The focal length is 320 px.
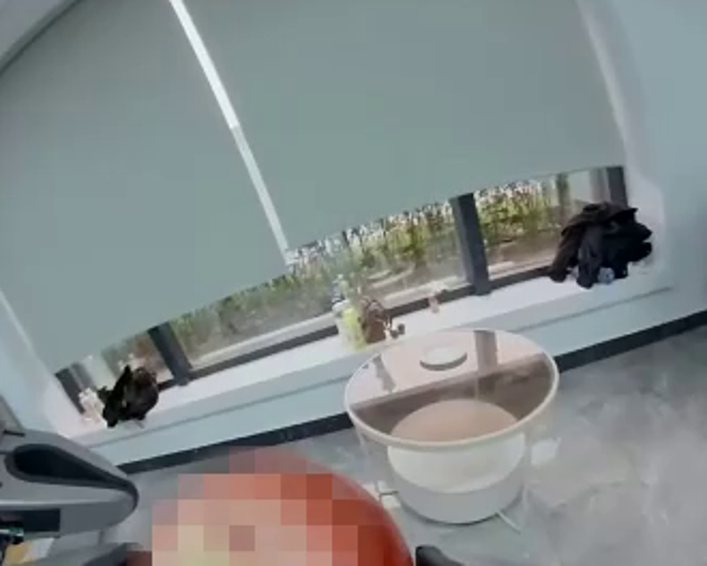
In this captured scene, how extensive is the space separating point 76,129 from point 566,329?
8.700 ft

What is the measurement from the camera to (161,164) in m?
1.427

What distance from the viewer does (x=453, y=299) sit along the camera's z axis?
1.800 metres

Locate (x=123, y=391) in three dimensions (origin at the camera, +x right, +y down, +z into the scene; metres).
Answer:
(-1.273, 0.543, 1.430)

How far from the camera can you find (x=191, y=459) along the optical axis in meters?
1.518

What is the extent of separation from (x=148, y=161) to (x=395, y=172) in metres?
1.155

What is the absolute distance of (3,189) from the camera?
4.264 feet

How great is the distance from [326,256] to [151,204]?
3.069ft

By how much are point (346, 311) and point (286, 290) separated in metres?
0.462

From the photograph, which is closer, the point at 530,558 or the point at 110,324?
the point at 530,558

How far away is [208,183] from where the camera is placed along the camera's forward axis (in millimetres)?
1472

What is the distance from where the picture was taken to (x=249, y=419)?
1.500 m

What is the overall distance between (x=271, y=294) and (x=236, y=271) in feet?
0.915

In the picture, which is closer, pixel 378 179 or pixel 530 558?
pixel 530 558

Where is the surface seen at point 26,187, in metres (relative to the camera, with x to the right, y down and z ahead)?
(-1.764, -0.713, 1.328)

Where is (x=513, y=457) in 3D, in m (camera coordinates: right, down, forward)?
(0.518, 0.492, 0.890)

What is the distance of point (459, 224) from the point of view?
172.9cm

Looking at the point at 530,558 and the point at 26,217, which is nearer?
the point at 530,558

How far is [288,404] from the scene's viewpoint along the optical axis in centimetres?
150.6

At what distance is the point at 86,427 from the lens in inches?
58.24

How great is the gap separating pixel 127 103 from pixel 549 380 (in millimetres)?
2031
